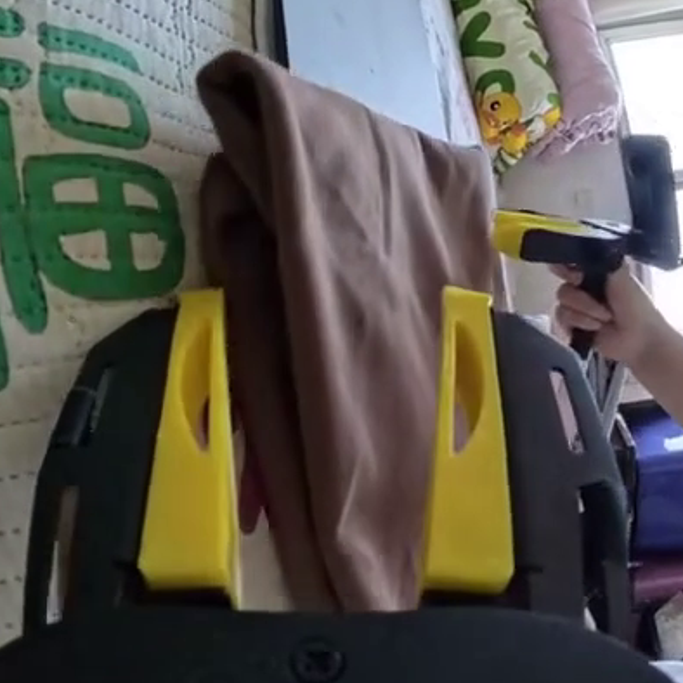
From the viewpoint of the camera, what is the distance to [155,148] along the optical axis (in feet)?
0.408

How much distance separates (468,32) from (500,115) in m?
0.218

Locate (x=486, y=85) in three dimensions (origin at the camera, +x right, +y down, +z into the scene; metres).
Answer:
(0.351, -0.597, 1.022)

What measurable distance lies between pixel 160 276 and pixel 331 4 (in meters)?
0.205

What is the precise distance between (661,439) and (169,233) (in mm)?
1398

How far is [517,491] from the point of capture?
75mm

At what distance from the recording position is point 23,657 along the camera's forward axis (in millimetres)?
47

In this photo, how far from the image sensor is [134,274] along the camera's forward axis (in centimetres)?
11.5

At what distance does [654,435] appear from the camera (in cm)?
118.1

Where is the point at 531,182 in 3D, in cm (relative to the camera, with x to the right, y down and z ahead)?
(65.4, -52.7, 153.1)

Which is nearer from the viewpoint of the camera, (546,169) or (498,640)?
(498,640)

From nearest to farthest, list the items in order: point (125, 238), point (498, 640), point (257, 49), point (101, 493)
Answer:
1. point (498, 640)
2. point (101, 493)
3. point (125, 238)
4. point (257, 49)

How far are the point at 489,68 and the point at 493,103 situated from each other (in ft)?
0.277

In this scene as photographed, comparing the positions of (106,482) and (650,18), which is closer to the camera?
(106,482)

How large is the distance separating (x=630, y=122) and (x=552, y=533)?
77.23 inches

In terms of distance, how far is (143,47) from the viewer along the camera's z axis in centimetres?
12.2

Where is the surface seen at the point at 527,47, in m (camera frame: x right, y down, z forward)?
(0.465, -0.702, 0.998)

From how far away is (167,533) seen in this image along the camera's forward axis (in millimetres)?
68

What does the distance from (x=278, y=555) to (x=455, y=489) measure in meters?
0.105

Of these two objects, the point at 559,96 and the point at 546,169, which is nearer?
the point at 559,96

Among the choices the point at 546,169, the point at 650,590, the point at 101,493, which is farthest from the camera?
the point at 546,169

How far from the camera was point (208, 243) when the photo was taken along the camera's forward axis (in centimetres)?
14.1

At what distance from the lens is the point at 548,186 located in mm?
1509
